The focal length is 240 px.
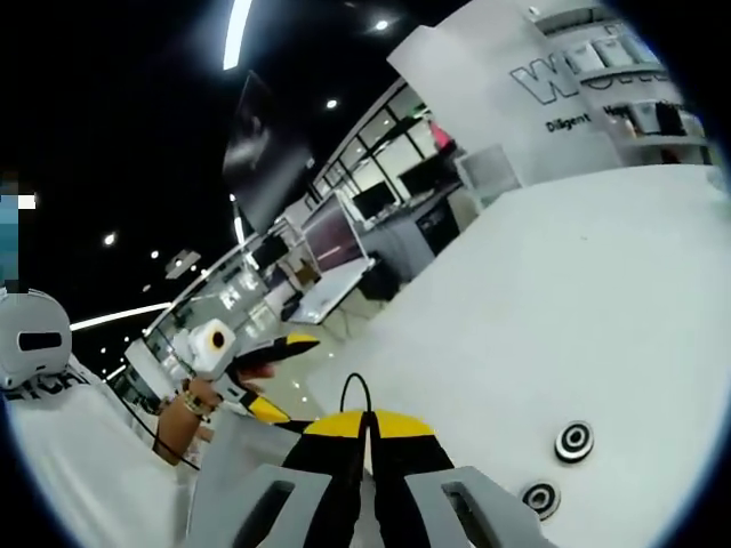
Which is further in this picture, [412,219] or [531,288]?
[412,219]

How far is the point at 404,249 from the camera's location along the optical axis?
7.997 ft

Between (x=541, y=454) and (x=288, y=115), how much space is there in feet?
2.355

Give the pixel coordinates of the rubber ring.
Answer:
[353,378]

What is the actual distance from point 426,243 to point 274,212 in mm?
1756

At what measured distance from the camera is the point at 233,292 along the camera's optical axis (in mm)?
5107

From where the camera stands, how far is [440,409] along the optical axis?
0.292 m

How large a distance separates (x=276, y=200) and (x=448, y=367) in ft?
2.063

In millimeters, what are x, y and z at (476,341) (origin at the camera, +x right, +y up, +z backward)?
(177, -81, -360)

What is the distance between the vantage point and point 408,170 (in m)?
3.436

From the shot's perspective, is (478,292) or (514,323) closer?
(514,323)

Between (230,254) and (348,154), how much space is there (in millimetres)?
3539

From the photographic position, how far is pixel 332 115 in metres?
3.018

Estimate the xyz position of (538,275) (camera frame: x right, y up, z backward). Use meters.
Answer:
(0.330, 0.032, -0.384)

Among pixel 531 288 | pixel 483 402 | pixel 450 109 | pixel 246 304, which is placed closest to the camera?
pixel 483 402

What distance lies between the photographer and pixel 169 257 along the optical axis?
12.489ft

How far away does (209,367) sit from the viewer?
251mm

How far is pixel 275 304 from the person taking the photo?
12.192 ft
